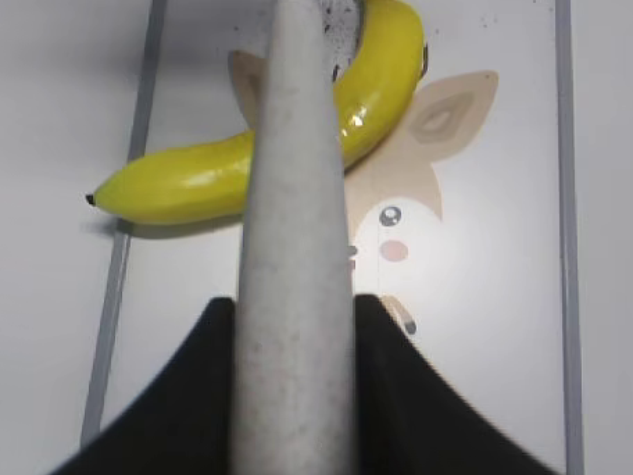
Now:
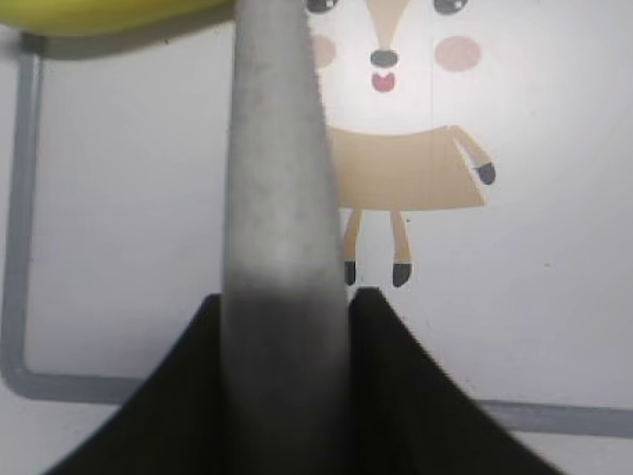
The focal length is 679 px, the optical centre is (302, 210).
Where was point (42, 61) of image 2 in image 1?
[130, 238]
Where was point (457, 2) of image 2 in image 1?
[394, 219]
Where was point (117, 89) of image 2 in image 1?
[176, 258]
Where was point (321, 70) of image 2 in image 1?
[309, 254]
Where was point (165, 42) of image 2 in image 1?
[211, 230]
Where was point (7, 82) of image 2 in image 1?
[105, 250]
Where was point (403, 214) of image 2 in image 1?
hidden
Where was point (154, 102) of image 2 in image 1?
[200, 268]
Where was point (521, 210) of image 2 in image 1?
[432, 351]
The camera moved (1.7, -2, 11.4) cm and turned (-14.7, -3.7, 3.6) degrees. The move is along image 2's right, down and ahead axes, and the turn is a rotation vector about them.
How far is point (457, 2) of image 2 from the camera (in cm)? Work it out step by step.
Same point in image 1: (394, 219)
Lens distortion: small
Corrected for the turn = (394, 219) rotated by (14.7, 3.7, -3.6) degrees = (438, 33)
Shift in y = 33 - 2 = 31 px
Pixels from centre = 33 - 210 = -177 px
Depth = (focal length · move down - pixels from centre · move ahead) / shift = (679 · (-2) - (-177) · 11.4) / 31 = (-1358 - (-2017.8)) / 31 = 659.8 / 31 = 21.3 cm
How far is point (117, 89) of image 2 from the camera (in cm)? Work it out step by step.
Same point in image 1: (176, 258)
Lens distortion: small
Corrected for the turn = (176, 258) rotated by (14.7, 3.7, -3.6) degrees = (217, 89)
Shift in x = 217 - 117 = 100 px
Pixels from centre = 217 - 302 = -85 px
Depth = (focal length · move right - pixels from centre · move ahead) / shift = (679 · 1.7 - (-85) · 11.4) / 100 = (1154.3 - (-969)) / 100 = 2123.3 / 100 = 21.2 cm
